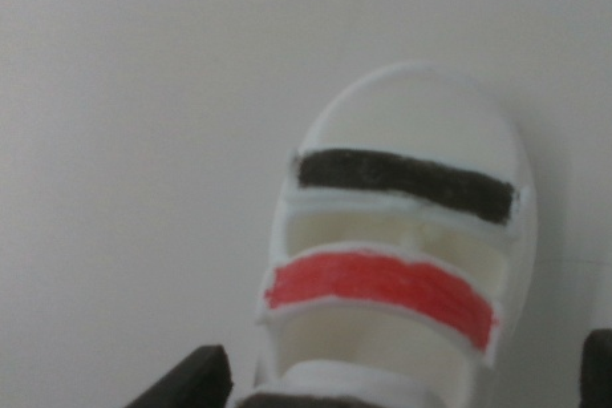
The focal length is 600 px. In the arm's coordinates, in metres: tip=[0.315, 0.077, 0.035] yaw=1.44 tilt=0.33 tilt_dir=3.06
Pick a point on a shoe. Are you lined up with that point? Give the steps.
Shoe: at (400, 269)
Where the gripper would land: (413, 387)
Gap right in the image ≈ -0.001 m
Gap up in the image ≈ 0.026 m
Image right, in the arm's axes = (cos(yaw), sin(yaw)) = (cos(1.44), sin(1.44)) = (0.130, 0.991)
Image up, in the arm's axes = (-sin(yaw), cos(yaw)) = (-0.991, 0.130)
Move = gap right × image right + gap up × image up = -0.001 × (0.130, 0.991) + 0.026 × (-0.991, 0.130) = (-0.026, 0.002) m
New position = tip + move = (0.315, 0.077) + (-0.026, 0.002) = (0.289, 0.079) m
Distance to move = √((-0.026)² + 0.002²) = 0.026 m
Lined up (within 0.02 m)? 0.026 ≥ 0.02, so no
